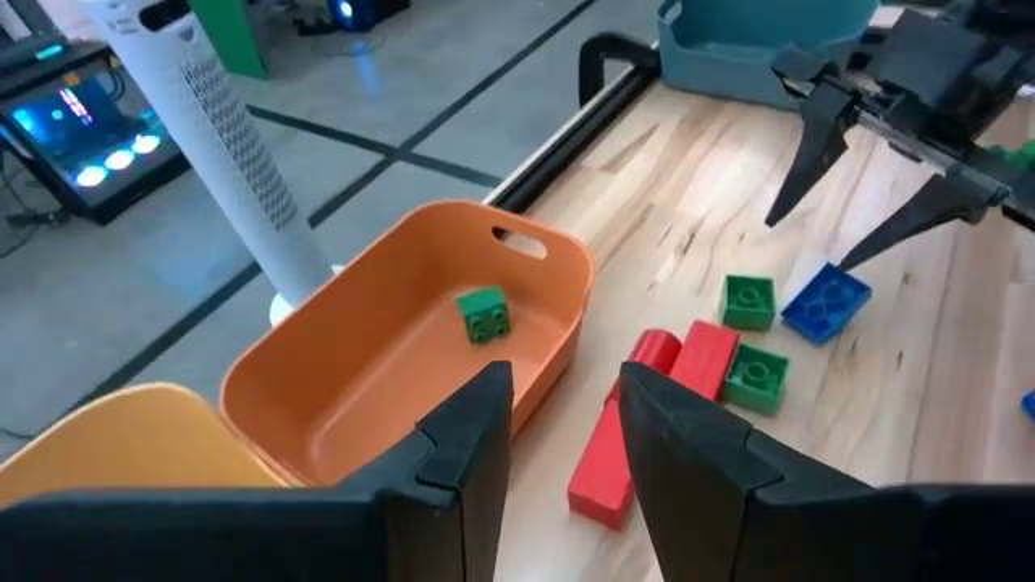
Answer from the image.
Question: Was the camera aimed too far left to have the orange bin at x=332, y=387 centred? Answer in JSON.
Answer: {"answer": "no"}

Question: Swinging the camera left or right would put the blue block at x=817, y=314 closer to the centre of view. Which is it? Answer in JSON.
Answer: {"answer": "right"}

